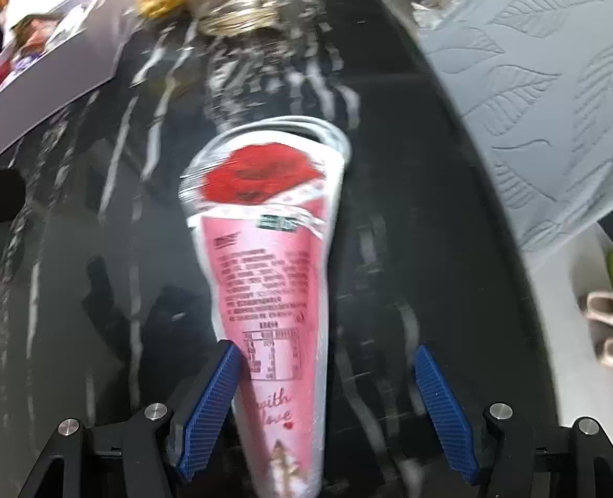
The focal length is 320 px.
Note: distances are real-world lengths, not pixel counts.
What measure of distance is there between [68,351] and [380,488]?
0.169 meters

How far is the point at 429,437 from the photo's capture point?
0.110 meters

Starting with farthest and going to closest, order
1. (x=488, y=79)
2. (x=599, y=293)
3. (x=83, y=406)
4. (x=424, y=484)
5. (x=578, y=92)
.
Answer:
(x=599, y=293), (x=488, y=79), (x=578, y=92), (x=83, y=406), (x=424, y=484)

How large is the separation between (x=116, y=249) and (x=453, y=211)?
17.8 cm

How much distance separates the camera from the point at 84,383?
128 mm

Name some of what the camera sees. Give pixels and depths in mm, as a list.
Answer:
- black marble desk (72,242): 161 mm
- cone-shaped pink rose-printed packet (273,278): 127 mm

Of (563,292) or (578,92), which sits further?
(563,292)

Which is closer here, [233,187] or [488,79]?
[233,187]

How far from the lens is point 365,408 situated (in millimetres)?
118

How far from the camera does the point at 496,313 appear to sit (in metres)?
0.128

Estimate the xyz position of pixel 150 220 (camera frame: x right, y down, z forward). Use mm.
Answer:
(-84, -16, 160)

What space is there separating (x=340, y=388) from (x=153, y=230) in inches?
4.73

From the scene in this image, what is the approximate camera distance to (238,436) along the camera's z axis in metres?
0.117

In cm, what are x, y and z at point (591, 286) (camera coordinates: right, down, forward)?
(98.7, 12.2, 80.0)

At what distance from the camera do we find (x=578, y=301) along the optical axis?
0.788 m

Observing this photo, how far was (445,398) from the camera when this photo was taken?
0.078m

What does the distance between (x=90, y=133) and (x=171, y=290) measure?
15.9 centimetres

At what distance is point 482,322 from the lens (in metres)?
0.127
